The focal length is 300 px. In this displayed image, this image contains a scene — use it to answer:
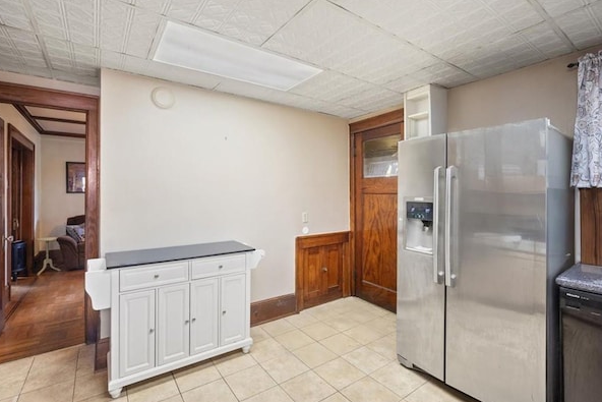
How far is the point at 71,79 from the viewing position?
2543 mm

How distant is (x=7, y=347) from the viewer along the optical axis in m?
2.59

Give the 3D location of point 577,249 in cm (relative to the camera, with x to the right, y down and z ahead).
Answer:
(199, 35, 220)

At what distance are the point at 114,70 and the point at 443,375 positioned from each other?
11.4 ft

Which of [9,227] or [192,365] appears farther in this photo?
[9,227]

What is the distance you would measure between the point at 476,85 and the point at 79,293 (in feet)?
17.7

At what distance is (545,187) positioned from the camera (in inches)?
68.0

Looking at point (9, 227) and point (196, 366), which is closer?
point (196, 366)

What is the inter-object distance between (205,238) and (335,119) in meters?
2.23

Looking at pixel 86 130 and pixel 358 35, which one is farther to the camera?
pixel 86 130

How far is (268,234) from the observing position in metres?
3.35

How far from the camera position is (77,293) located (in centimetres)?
404

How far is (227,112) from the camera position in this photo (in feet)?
9.81

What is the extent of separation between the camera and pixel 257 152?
127 inches

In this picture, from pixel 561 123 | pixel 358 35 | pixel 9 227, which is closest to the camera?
pixel 358 35

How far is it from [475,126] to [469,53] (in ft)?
2.58

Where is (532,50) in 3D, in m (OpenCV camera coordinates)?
(1.65, -1.07, 2.13)

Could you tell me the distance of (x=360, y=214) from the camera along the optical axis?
398cm

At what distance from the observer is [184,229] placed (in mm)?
2771

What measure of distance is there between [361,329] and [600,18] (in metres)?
2.99

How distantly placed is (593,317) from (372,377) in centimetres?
144

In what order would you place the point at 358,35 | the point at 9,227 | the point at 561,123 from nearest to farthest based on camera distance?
1. the point at 358,35
2. the point at 561,123
3. the point at 9,227

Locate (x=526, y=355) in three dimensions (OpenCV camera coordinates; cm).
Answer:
(133, 91, 181)
